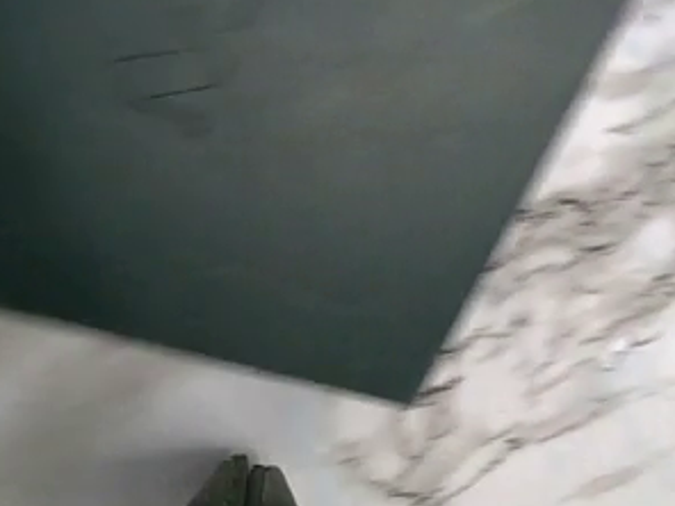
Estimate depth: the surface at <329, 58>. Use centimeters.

10.1 centimeters

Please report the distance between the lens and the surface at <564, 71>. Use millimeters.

113 millimeters

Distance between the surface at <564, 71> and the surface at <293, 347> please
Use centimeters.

4.7 centimeters

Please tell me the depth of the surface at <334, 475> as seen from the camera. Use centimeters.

15.7 centimeters

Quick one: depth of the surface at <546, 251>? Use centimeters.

15.6 centimeters

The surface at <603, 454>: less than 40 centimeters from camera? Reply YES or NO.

YES

